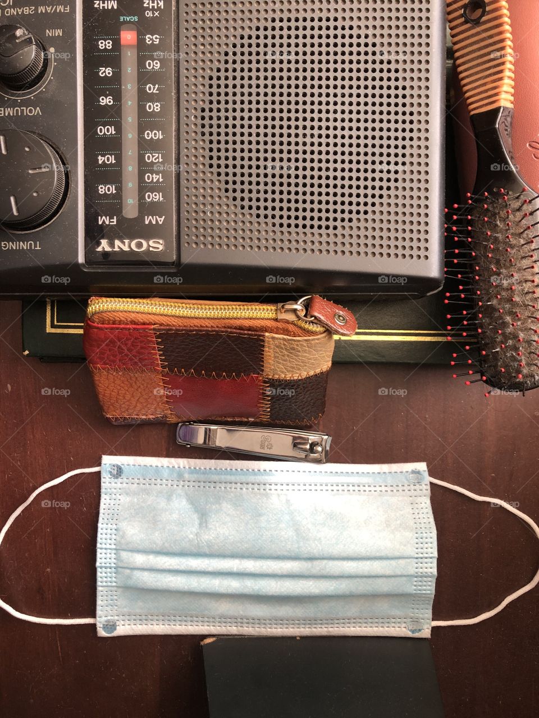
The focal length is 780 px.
How wide is the nail clipper lever, so I know how far to open the claw, in cm? Answer in JSON. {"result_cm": 1.5}
Decide: the gold zipper located at (207, 310) or the leather zipper pull located at (318, 314), larger in actual size. Answer in JSON. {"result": "gold zipper"}
The stitched leather patch located at (211, 353): how long, in cm? Answer in JSON. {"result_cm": 5.3}
